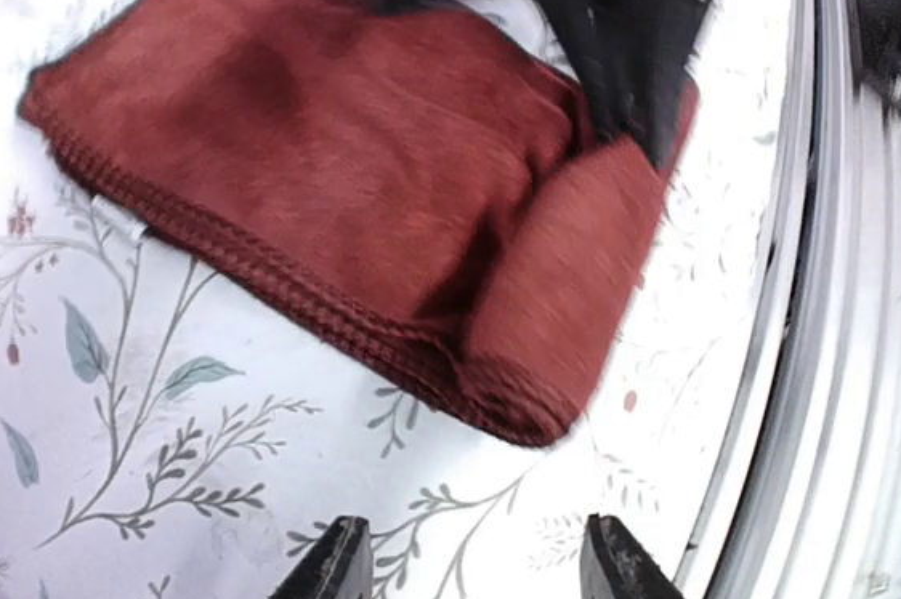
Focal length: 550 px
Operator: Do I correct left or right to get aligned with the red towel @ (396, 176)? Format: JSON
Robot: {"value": "left"}
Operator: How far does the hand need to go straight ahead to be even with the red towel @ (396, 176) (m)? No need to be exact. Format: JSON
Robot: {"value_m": 0.11}
